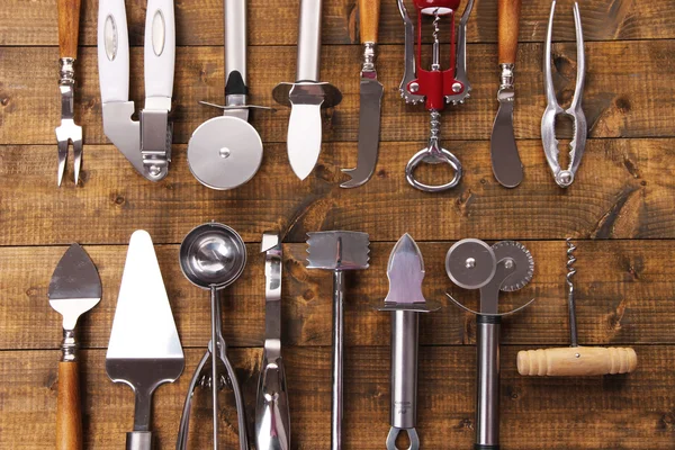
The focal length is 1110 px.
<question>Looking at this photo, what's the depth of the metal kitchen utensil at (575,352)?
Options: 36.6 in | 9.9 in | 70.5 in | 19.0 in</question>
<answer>36.6 in</answer>
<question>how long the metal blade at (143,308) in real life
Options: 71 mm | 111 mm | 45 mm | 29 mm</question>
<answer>111 mm</answer>
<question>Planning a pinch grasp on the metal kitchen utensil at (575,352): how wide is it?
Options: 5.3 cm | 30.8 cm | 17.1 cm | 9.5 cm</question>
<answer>9.5 cm</answer>
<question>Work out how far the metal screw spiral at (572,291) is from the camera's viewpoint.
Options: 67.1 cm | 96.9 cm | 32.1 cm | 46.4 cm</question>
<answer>96.9 cm</answer>
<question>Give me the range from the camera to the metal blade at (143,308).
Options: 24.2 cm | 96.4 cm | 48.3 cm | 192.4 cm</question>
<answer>96.4 cm</answer>
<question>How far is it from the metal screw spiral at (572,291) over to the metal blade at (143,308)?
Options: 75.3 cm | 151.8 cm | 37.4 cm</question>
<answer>37.4 cm</answer>
